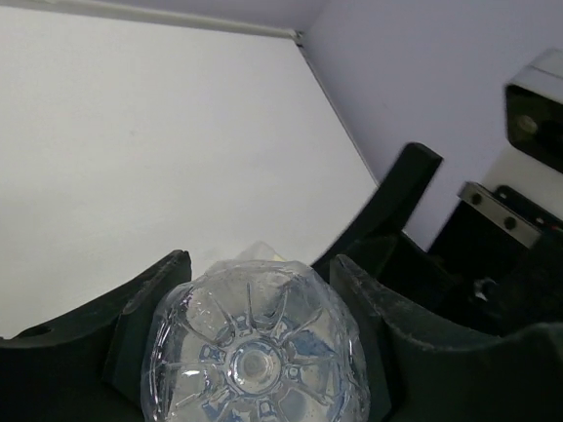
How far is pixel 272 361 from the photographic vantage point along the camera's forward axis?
0.094 metres

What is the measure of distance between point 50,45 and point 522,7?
27.09 inches

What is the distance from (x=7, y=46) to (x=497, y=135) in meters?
0.730

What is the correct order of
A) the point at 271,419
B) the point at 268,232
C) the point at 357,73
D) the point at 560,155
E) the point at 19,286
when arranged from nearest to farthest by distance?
the point at 271,419 → the point at 560,155 → the point at 19,286 → the point at 268,232 → the point at 357,73

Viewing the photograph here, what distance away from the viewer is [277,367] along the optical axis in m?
0.093

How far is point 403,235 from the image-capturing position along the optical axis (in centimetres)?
21.5

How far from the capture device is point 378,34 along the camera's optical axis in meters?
0.769

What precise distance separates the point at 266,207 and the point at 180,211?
0.140m

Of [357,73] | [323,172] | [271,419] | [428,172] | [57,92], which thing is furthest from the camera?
[357,73]

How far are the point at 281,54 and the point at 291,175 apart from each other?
11.87 inches

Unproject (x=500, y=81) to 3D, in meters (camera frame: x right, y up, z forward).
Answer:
(0.368, 0.218, 0.644)

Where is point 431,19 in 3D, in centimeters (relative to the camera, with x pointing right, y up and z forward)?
(27.2, 34.6, 69.6)

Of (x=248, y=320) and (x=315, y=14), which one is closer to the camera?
(x=248, y=320)

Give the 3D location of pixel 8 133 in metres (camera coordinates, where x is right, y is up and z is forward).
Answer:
(-0.286, 0.082, 0.395)

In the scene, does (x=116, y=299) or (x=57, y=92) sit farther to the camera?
(x=57, y=92)

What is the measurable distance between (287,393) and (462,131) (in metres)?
0.718

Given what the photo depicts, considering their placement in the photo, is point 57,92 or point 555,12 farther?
point 555,12

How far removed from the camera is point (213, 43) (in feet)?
2.182

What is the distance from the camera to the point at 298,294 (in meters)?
0.103

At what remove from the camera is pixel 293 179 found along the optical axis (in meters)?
0.631

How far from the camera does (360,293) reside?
105 millimetres

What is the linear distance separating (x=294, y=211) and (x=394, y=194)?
15.82 inches

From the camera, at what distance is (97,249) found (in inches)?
15.59
